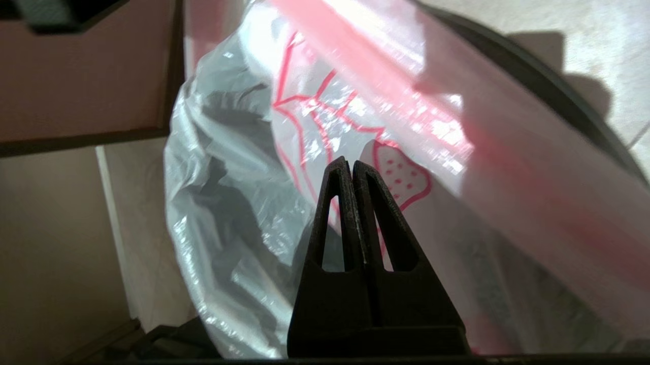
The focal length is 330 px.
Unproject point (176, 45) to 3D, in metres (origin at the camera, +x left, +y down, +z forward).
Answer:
(0.253, -0.236, 0.554)

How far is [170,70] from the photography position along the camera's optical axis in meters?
0.57

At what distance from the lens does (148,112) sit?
0.59m

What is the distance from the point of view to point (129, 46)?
1.664ft

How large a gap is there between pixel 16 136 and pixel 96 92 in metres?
0.12

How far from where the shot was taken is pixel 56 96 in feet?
1.52

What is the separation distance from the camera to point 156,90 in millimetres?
579

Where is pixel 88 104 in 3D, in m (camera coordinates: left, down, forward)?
(0.369, -0.124, 0.505)

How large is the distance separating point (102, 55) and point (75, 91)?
0.07 m

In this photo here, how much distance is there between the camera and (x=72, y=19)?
129 millimetres

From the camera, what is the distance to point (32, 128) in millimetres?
464

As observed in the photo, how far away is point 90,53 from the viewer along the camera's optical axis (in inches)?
18.50

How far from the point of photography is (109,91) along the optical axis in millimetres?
520

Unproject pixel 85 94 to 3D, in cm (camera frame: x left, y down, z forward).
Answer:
(36.6, -13.7, 49.4)
